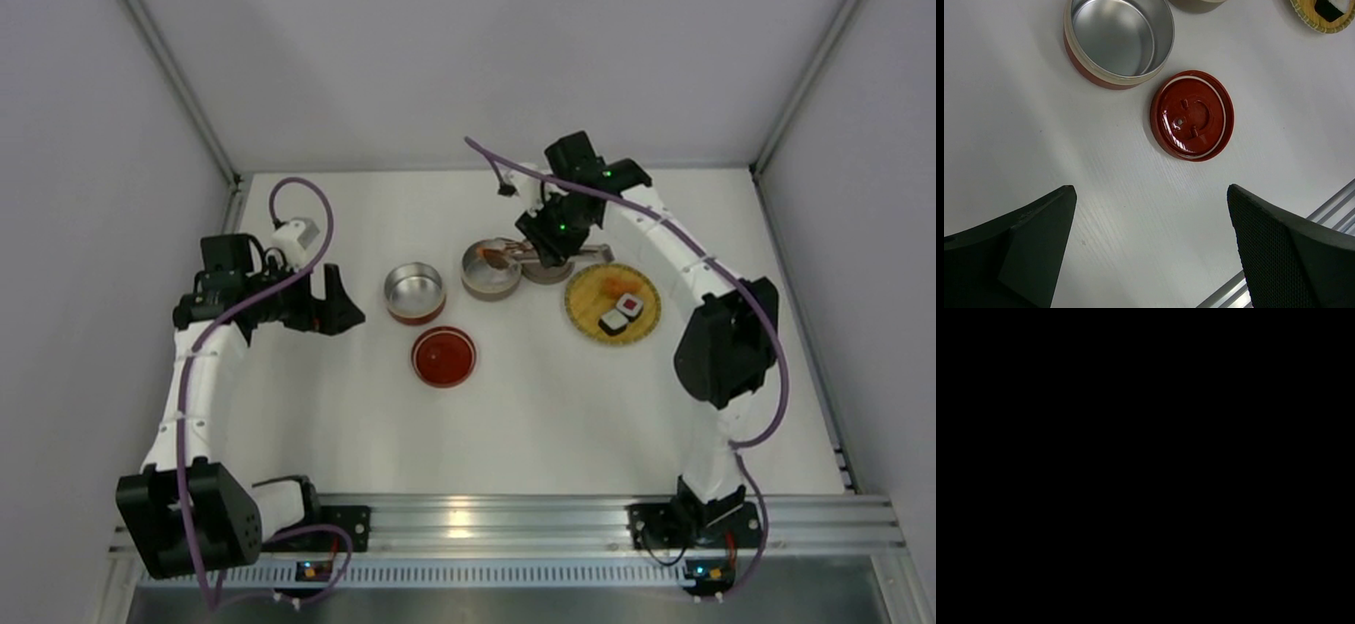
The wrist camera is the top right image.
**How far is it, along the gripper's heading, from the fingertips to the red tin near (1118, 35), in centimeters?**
About 22.9 centimeters.

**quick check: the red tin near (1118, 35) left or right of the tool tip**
Left.

